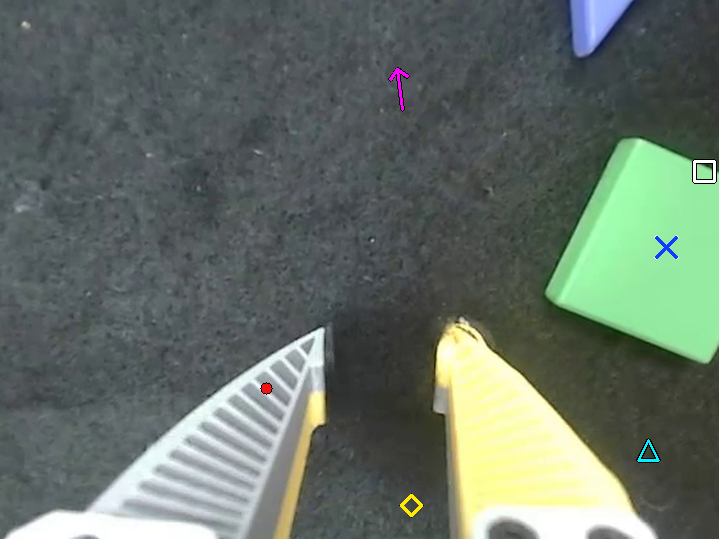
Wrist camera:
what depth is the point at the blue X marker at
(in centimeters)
About 12.5 centimeters.
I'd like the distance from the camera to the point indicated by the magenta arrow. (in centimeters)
About 12.8 centimeters.
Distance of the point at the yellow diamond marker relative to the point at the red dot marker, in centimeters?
About 6.5 centimeters.
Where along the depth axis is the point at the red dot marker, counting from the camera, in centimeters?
About 11.1 centimeters.
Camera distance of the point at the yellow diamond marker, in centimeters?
About 15.3 centimeters.
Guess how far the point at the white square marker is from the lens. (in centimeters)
About 12.2 centimeters.
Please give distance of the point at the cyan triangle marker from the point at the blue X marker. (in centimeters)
About 5.4 centimeters.
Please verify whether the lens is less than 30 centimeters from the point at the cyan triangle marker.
Yep.
